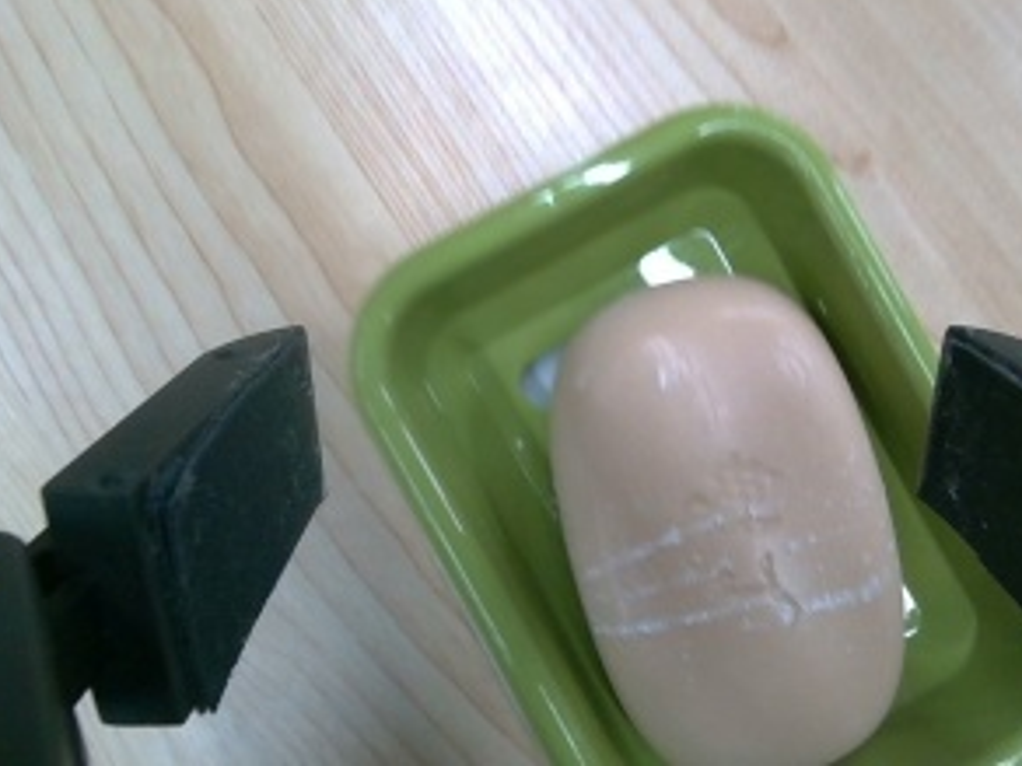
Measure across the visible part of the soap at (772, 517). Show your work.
Real size ≈ 5.5 cm
Edge pixels: (573, 558), (885, 495)
Size in pixels = sqrt((885 - 573)^2 + (558 - 495)^2) = 318 px
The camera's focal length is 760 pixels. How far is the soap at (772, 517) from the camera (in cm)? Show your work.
Depth = focal length * real size / size in pixels = 760 * 5.5 / 318 = 13.1 cm
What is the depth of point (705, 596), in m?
0.126
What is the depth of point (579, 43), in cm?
17.0
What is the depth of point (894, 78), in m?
0.172
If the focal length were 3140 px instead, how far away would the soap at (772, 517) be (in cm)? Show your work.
Depth = focal length * real size / size in pixels = 3140 * 5.5 / 318 = 54.3 cm
